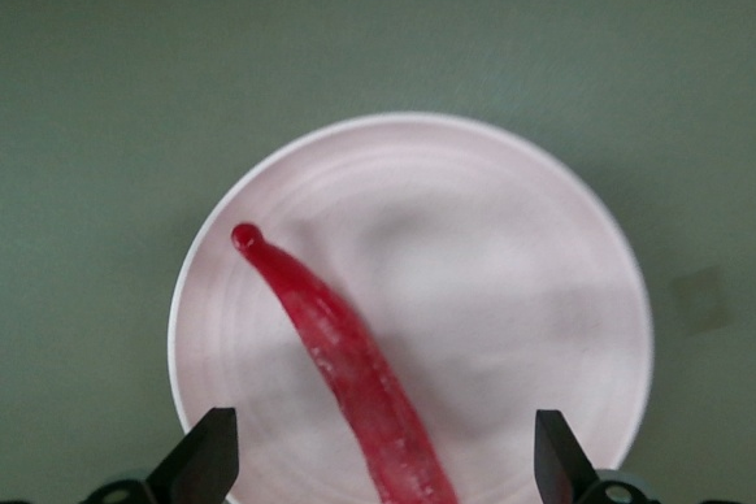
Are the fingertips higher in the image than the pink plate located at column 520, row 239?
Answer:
No
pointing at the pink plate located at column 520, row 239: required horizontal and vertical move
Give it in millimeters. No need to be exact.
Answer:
Right 54 millimetres, up 53 millimetres
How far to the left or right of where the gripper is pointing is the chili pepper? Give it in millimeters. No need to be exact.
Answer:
Left 17 millimetres
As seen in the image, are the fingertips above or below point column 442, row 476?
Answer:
Above
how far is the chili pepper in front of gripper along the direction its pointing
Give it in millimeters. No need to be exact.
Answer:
Approximately 42 millimetres
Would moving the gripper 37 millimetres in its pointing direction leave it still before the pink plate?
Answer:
Yes
